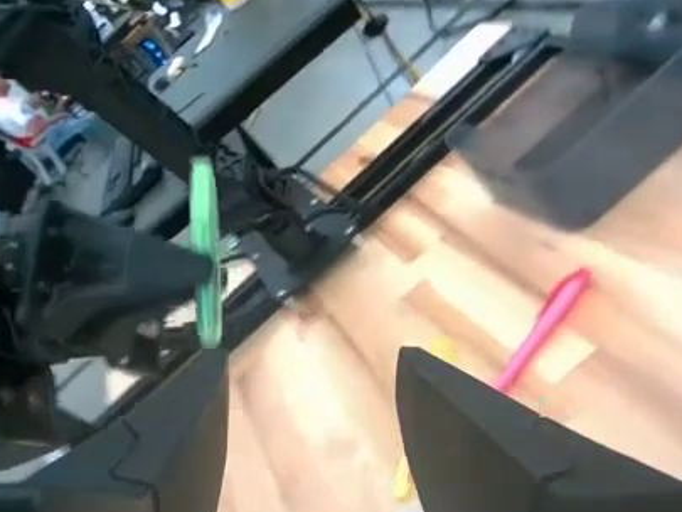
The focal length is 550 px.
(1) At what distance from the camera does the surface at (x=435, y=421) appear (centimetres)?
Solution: Approx. 8.9 cm
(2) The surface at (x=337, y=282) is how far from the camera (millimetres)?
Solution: Approx. 628 mm
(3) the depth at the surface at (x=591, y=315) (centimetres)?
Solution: Approx. 43.2 cm
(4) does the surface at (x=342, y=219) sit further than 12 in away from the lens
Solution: Yes
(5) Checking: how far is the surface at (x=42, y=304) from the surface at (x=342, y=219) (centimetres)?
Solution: Approx. 46.0 cm
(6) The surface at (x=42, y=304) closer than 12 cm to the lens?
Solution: No
